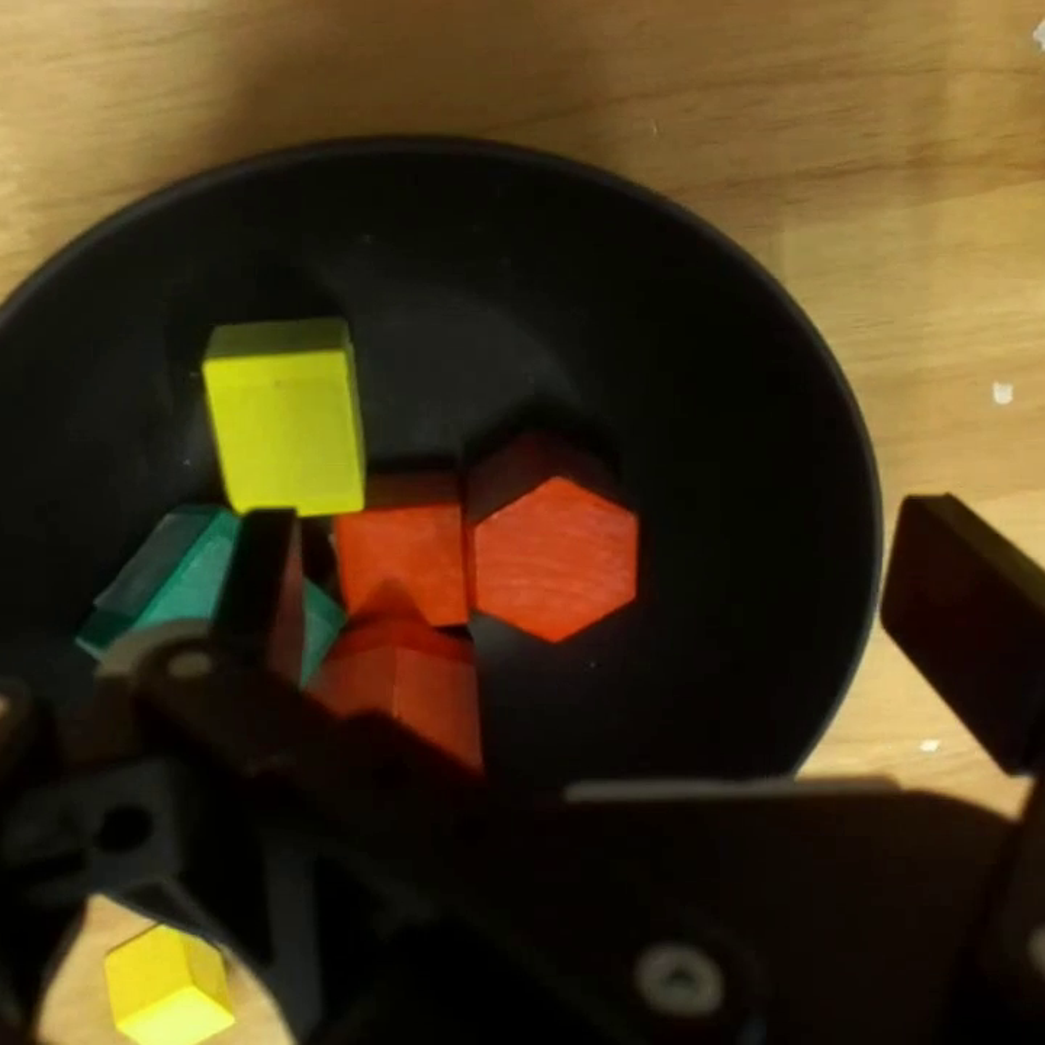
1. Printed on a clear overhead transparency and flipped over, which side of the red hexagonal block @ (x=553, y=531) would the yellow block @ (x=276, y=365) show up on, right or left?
right
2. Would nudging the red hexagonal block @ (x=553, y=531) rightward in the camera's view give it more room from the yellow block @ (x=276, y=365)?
yes
